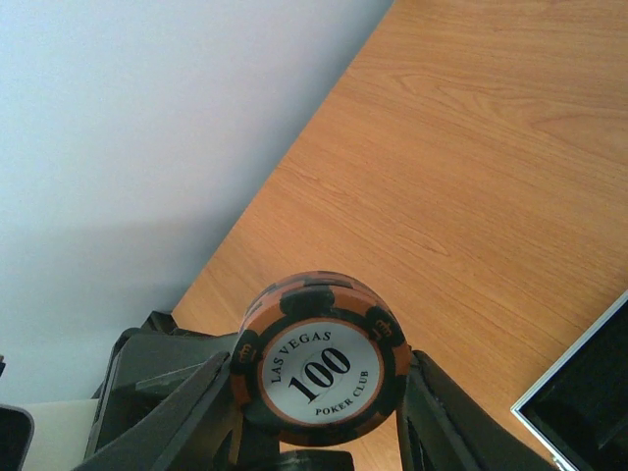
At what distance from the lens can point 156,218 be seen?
609 mm

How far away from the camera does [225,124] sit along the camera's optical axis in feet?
1.97

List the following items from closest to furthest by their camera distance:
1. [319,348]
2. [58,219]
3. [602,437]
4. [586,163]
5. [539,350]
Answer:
[319,348], [602,437], [539,350], [586,163], [58,219]

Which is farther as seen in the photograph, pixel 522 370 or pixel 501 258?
pixel 501 258

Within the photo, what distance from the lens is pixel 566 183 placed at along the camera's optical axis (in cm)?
36.8

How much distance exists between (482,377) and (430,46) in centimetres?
43.1

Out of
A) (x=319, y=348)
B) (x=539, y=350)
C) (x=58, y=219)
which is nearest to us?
(x=319, y=348)

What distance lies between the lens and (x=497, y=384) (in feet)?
1.12

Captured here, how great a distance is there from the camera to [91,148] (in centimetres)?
50.7

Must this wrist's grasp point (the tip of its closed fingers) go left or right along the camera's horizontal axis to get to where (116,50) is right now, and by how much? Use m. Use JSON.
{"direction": "left", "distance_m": 0.247}

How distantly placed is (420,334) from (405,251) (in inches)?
3.69

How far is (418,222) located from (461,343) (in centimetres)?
14.2

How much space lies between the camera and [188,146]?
584 millimetres

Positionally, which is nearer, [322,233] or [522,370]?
[522,370]

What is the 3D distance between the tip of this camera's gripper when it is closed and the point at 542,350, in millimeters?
314

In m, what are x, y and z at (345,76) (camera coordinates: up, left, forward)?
(0.252, -0.049, 0.607)

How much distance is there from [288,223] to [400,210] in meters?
0.17

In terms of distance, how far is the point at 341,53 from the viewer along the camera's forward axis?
0.66m

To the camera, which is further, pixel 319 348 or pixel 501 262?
pixel 501 262

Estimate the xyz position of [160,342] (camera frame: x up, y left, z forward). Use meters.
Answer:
(-0.047, 0.067, 0.167)

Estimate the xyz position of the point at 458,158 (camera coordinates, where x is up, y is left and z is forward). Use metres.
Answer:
(0.088, -0.166, 0.443)

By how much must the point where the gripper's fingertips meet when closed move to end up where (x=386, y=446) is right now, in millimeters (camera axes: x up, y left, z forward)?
(-175, -69, 280)

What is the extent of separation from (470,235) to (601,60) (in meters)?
0.22

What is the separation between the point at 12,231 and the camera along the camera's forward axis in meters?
0.50

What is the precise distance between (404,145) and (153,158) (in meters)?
0.36

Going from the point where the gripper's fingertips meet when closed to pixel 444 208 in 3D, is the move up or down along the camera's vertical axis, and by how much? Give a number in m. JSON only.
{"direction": "up", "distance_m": 0.063}

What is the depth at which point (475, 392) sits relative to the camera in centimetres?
34.9
